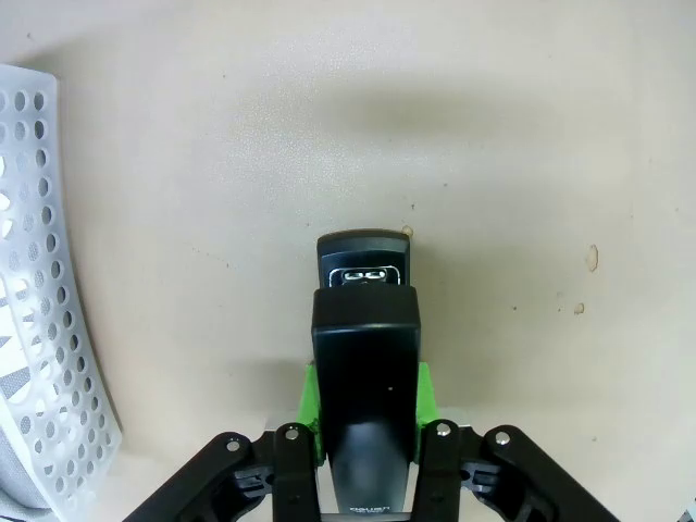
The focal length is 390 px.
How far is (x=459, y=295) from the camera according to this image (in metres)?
0.147

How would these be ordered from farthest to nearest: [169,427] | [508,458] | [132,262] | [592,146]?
[169,427]
[132,262]
[592,146]
[508,458]

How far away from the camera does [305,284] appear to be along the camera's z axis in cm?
14.8

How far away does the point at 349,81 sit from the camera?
12.3 cm

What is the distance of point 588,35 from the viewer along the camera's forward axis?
0.362 feet

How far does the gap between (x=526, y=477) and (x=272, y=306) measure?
0.359 feet

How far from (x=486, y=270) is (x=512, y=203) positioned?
0.088 ft

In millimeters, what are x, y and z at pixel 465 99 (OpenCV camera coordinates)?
(40, -58, 123)

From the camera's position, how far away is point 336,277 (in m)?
0.136

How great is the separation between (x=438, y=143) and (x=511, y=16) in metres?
0.056

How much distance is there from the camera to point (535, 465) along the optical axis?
0.093 meters

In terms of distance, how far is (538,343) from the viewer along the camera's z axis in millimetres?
152

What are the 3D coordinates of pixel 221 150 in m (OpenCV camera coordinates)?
(-0.046, -0.043, 0.133)

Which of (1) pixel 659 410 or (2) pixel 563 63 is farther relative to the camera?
(1) pixel 659 410

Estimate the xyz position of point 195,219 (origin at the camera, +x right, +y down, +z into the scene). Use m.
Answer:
(-0.059, -0.019, 0.142)

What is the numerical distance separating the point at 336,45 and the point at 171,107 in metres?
0.065

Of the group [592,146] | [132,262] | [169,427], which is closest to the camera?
[592,146]

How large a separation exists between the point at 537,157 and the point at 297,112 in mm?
87

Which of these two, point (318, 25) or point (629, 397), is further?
point (629, 397)

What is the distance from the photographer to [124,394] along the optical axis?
17.5 cm

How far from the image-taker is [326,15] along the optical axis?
11.6cm

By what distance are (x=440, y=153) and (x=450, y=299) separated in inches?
2.16

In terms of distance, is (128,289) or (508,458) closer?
(508,458)
